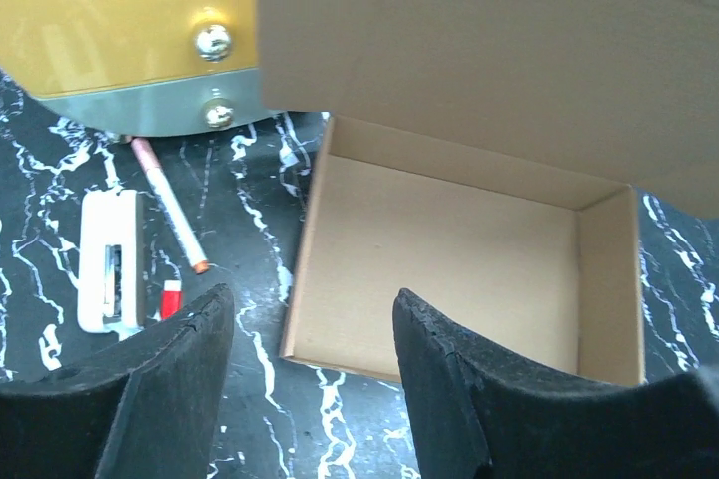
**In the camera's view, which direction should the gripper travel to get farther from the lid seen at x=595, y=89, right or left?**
left

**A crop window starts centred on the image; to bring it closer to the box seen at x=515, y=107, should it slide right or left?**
right

